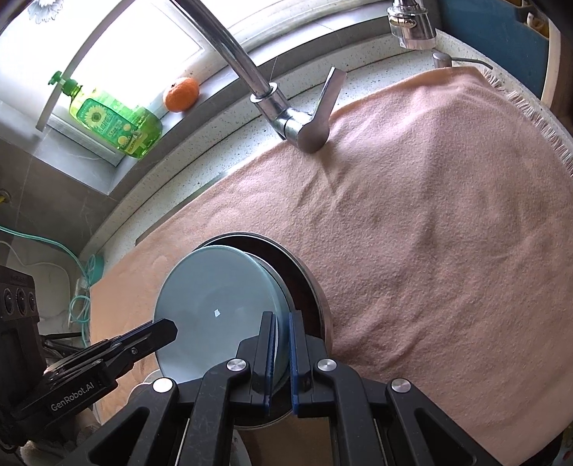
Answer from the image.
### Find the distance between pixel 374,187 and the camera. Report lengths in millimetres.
About 212 mm

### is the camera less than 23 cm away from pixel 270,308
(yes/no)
Yes

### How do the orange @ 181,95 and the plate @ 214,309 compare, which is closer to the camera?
The plate

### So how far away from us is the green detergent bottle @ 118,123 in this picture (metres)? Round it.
About 0.33 m

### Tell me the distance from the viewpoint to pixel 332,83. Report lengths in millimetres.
About 203 mm

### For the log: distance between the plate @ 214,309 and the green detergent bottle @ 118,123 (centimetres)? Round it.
About 41 cm

